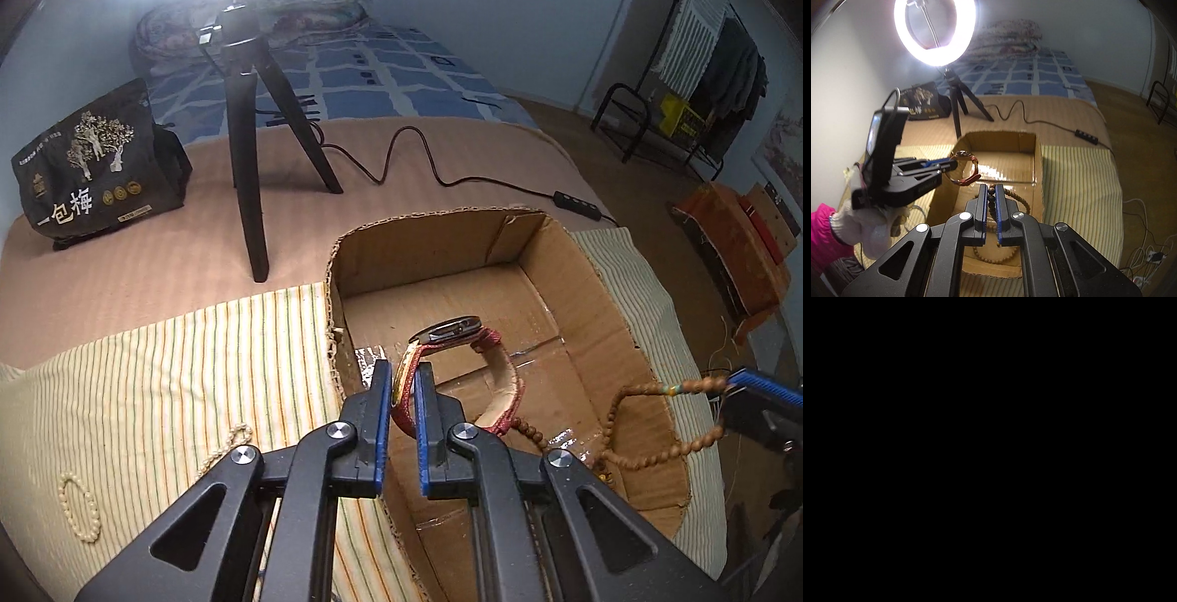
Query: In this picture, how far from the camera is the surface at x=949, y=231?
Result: Approx. 6.4 centimeters
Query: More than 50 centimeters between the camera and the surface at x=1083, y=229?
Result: No
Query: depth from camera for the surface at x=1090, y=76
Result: Approx. 110.8 centimeters
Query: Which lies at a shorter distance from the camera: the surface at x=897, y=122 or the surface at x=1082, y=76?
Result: The surface at x=897, y=122
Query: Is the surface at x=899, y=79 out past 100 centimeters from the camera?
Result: No
